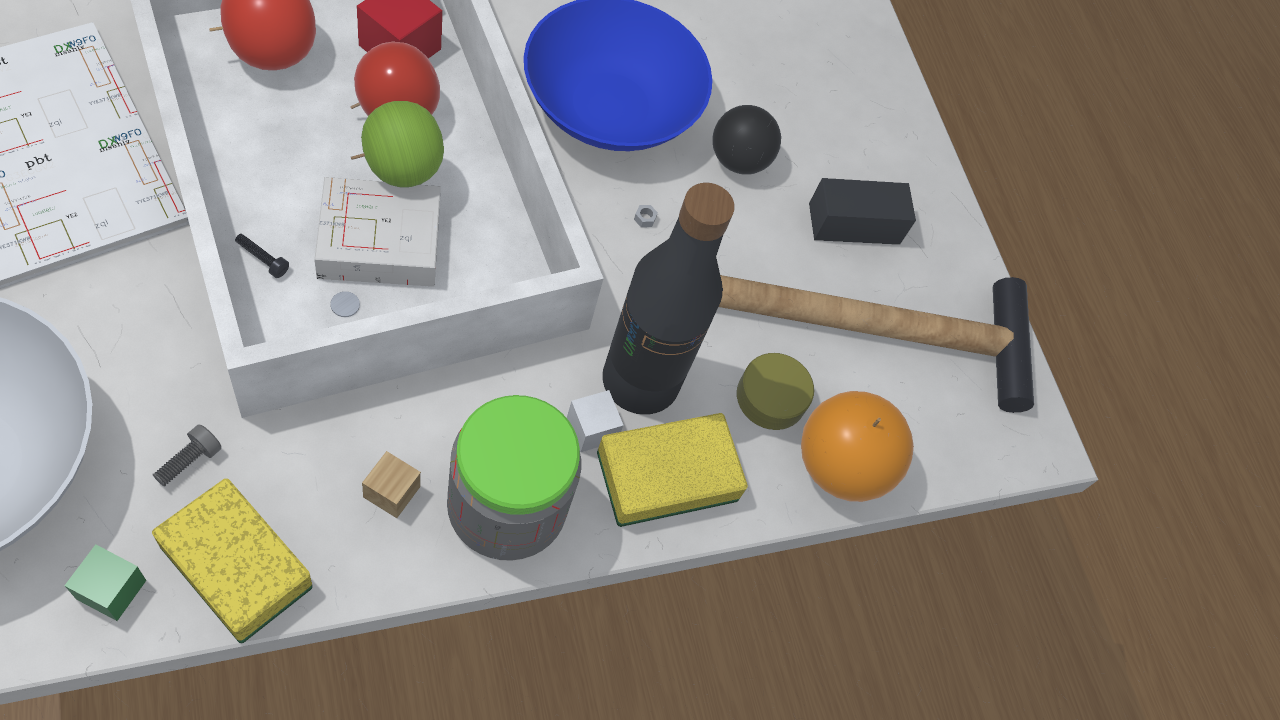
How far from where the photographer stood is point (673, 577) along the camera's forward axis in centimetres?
179.4

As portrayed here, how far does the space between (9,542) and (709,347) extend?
493mm

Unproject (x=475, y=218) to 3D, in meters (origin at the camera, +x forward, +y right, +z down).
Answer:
(0.938, -0.129, -0.111)

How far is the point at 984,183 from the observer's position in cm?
225.6

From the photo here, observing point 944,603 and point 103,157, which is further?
point 944,603

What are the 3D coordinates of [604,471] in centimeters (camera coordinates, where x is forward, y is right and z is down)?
(85.2, -2.5, 7.9)

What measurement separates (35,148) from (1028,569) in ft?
5.086

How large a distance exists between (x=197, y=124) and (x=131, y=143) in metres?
0.052

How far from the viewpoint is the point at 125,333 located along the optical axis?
84.7 centimetres

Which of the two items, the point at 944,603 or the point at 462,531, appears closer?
the point at 462,531

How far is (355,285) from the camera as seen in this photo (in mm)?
893

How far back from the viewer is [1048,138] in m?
2.338

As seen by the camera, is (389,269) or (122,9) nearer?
(389,269)

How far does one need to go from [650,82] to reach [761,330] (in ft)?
0.816

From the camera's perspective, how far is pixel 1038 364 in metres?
0.970

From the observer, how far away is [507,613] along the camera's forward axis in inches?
67.94

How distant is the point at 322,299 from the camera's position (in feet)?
2.895
